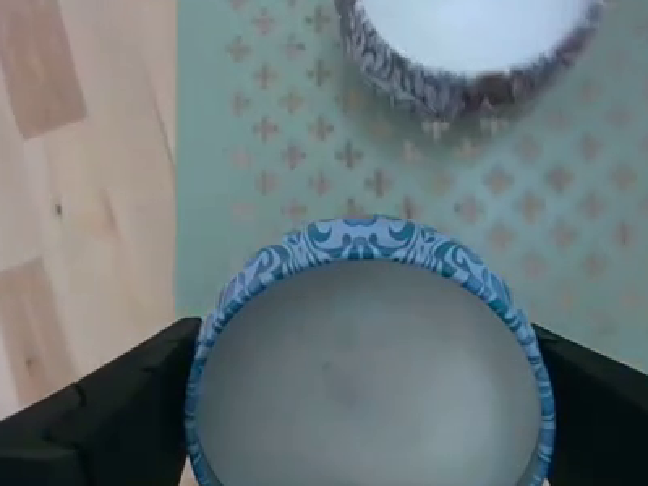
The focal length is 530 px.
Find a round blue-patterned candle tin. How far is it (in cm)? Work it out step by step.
Location: (368, 384)
Edge pixels: (190, 379), (548, 379)
Apparent size = 548 − 190 = 358 px
Physical size ≈ 5.7 cm
Distance = focal length × physical size ÷ apparent size = 530 × 5.7 ÷ 358 = 8.4 cm
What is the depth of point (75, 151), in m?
0.32
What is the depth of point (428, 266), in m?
0.07
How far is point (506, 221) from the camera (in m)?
0.14
